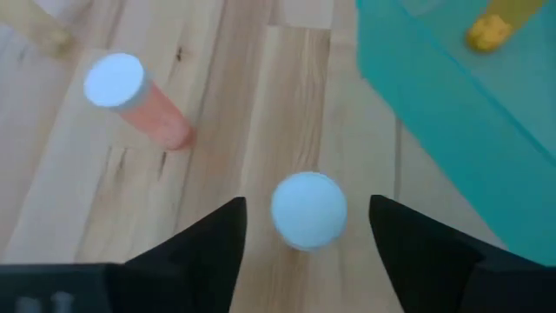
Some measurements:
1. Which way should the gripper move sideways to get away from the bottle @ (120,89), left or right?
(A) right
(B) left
(A) right
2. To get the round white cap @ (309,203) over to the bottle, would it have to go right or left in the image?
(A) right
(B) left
(B) left
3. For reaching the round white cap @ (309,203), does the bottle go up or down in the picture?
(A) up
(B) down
(B) down
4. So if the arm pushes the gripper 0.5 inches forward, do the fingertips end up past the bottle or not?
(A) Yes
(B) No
(B) No
